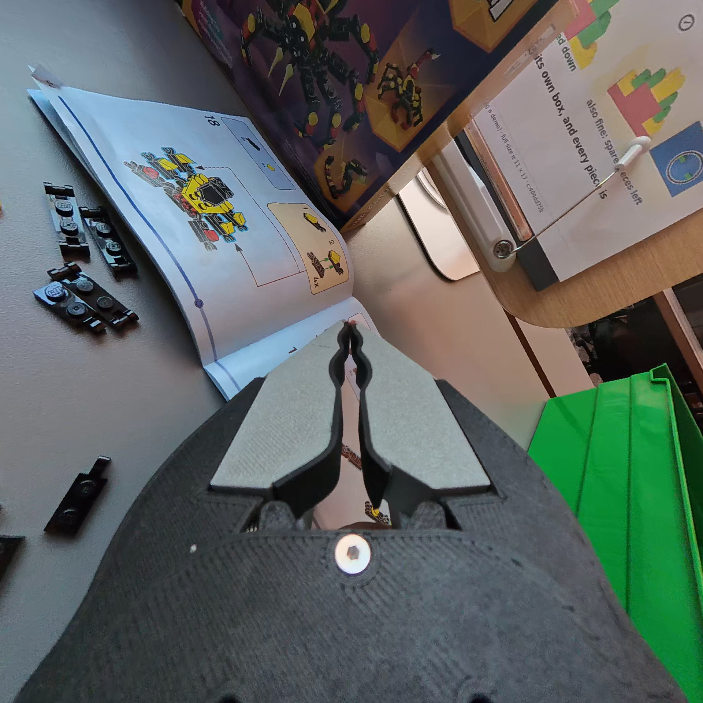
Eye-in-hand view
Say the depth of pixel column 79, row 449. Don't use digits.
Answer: Ten centimetres.
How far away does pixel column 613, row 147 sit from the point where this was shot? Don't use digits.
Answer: Eighteen centimetres.
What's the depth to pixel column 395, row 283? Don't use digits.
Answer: Twenty-three centimetres.
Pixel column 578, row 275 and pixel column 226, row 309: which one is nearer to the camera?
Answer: Pixel column 226, row 309.
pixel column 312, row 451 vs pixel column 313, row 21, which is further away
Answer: Pixel column 313, row 21.
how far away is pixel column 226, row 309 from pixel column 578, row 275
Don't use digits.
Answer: Twenty-two centimetres.
